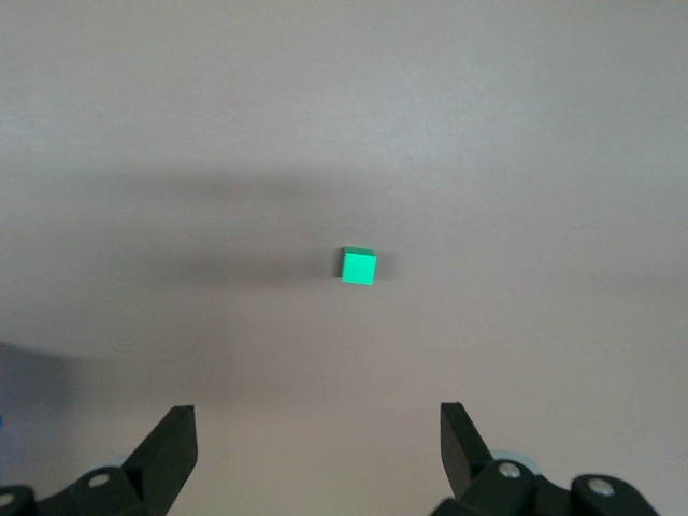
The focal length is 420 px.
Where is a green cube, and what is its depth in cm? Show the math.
Pixel: (359, 260)
Opposite edges: (356, 283), (361, 248)
Apparent size = √((361 − 356)² + (283 − 248)²) = 35 px
True size ≈ 4.2 cm
Distance from the camera = focal length × true size ÷ apparent size = 420 × 4.2 ÷ 35 = 50.4 cm
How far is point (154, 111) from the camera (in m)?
0.464
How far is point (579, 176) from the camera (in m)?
0.491
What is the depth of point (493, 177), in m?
0.490
